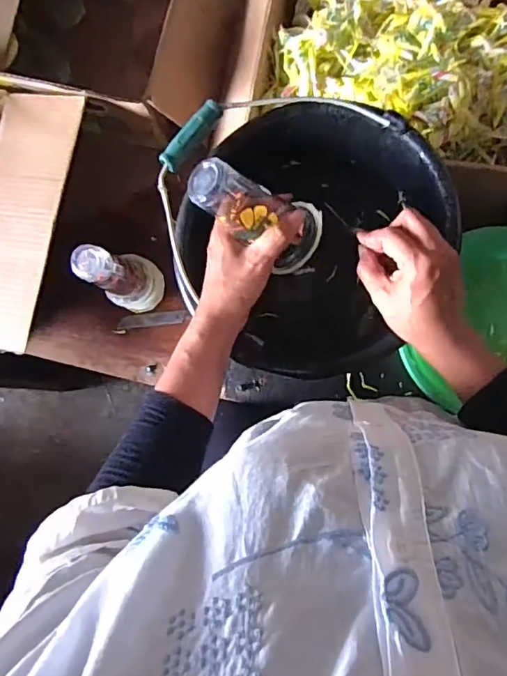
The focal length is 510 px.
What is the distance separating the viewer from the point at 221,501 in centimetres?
25.9

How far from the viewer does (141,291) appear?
693 mm

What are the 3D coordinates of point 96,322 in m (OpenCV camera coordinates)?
(-0.228, -0.023, 0.736)

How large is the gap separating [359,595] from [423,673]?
0.04 metres

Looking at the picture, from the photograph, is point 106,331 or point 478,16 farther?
point 106,331

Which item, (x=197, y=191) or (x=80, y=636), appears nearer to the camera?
(x=80, y=636)

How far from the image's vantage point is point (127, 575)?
0.23 metres

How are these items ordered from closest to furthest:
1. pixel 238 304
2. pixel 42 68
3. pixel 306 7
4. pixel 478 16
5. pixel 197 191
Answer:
pixel 197 191
pixel 238 304
pixel 478 16
pixel 306 7
pixel 42 68

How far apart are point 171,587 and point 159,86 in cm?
59.9

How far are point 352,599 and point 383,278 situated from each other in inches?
11.56

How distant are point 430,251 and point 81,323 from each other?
510 millimetres

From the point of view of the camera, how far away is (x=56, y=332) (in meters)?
0.73

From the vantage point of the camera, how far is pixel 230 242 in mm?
449

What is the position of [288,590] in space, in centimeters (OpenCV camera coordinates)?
(1.5, 10.7, 21.5)

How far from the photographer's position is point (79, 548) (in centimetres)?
35.0

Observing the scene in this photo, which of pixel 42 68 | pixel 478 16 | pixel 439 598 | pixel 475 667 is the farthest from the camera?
pixel 42 68

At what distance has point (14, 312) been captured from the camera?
619 mm

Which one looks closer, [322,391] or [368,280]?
[368,280]

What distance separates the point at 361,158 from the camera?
0.57 meters

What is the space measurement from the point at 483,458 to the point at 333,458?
3.03 inches

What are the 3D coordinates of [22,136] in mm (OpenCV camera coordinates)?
(-298, -261, 655)

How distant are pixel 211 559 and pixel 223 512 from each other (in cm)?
2.4

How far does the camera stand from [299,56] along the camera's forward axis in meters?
0.60
